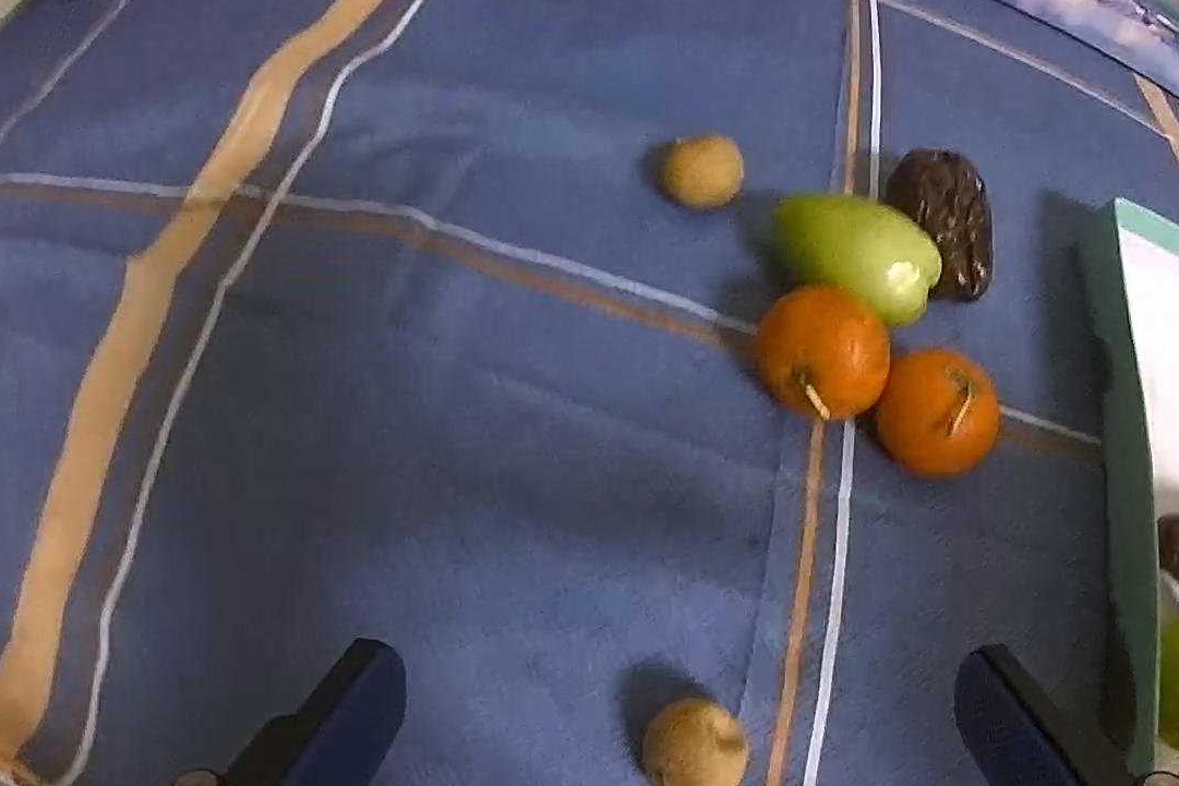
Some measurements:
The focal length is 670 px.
Grasp planning: width of the orange near (x=819, y=338)?
1: 0.036 meters
2: 0.010 meters
3: 0.019 meters
4: 0.005 meters
1
how far between the large green fruit near (x=843, y=240) and the small round brownish fruit near (x=693, y=747)
1: 0.563 meters
2: 0.135 meters
3: 0.276 meters
2
what depth is the small round brownish fruit near (x=693, y=747) at
1: 0.135 meters
2: 0.222 meters
3: 0.083 meters
4: 0.050 meters
1
